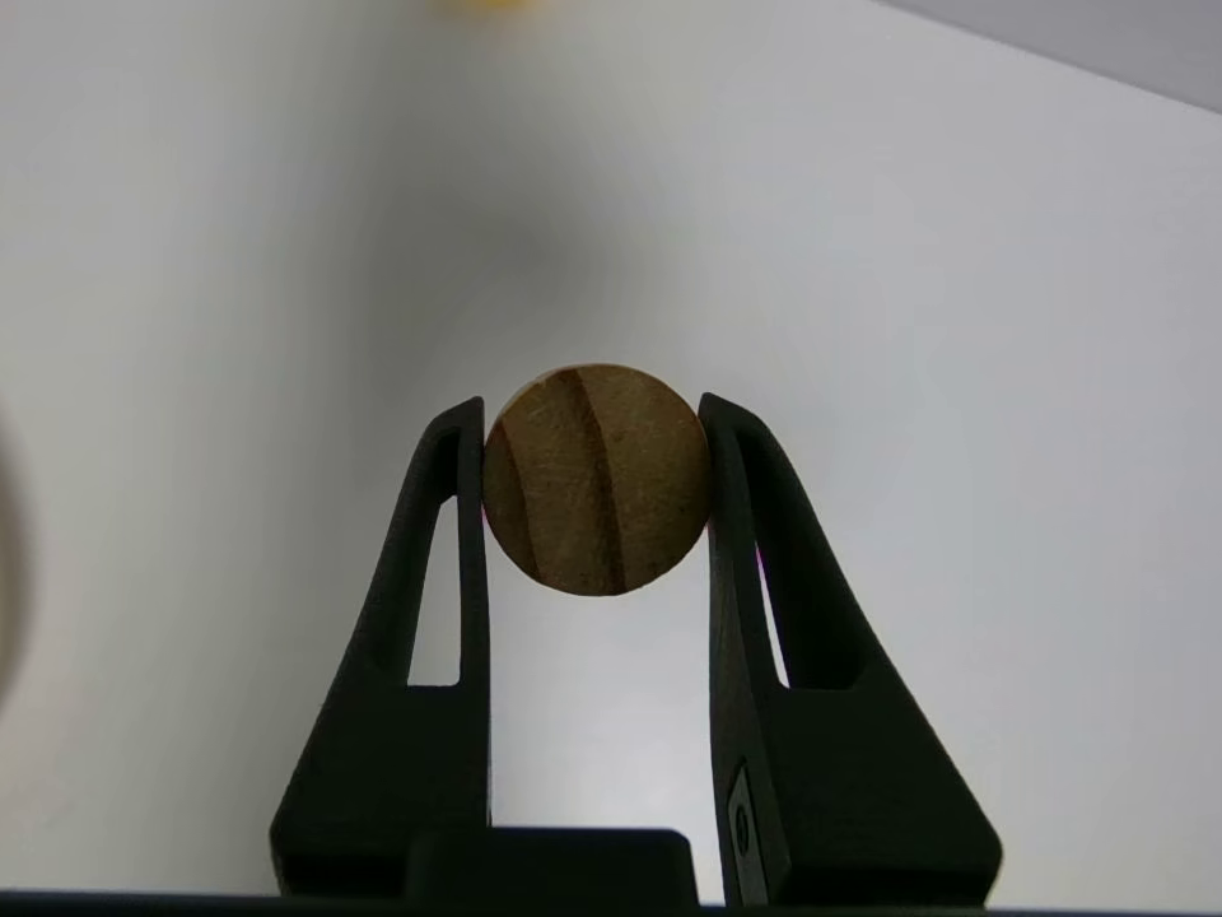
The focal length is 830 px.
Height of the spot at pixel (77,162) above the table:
0.0 centimeters
